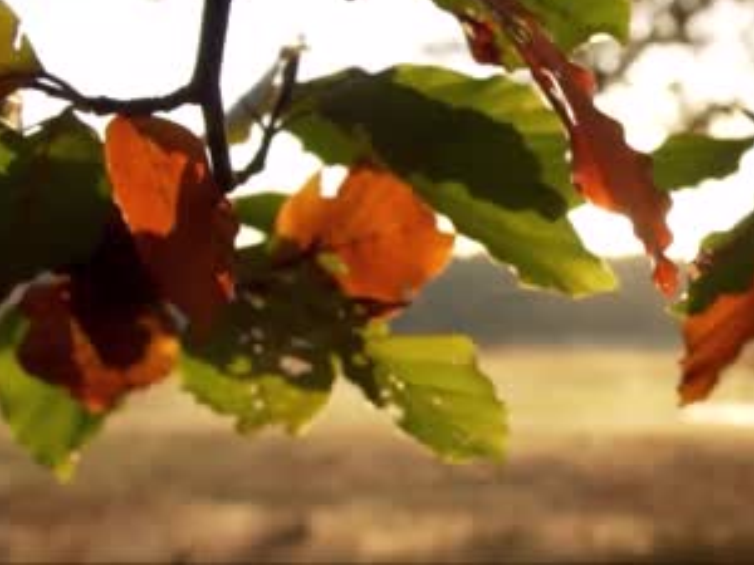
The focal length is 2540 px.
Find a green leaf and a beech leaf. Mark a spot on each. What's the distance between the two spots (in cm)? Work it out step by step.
Green leaf: at (463, 161), depth: about 44.2 cm
Beech leaf: at (172, 212), depth: about 43.1 cm
Difference across the image: about 4.9 cm
Depth difference = 44.2 - 43.1 = 1.1 cm
Distance = sqrt(difference across the image^2 + depth difference^2) = sqrt(4.9^2 + 1.1^2) = 5.0 cm
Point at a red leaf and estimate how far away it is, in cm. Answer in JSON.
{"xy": [584, 124], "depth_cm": 42.9}
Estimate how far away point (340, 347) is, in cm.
50.2
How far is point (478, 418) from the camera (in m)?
0.507
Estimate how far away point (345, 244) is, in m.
0.503
